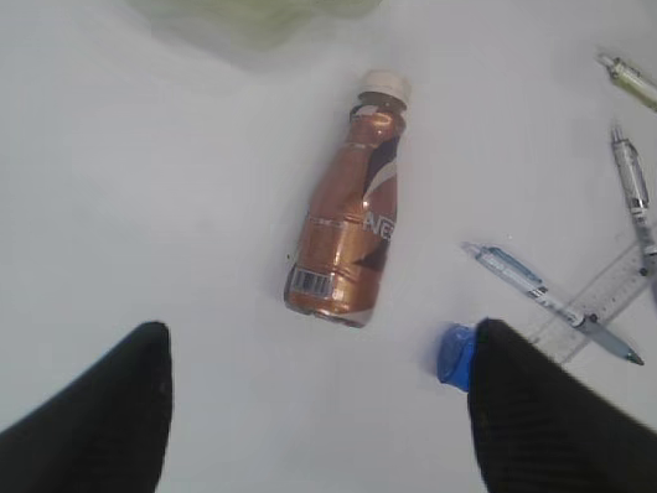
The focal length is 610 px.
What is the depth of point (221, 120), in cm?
41.6
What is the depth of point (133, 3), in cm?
41.7
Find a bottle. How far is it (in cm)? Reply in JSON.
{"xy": [350, 223], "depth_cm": 36.2}
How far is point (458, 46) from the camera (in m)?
0.439
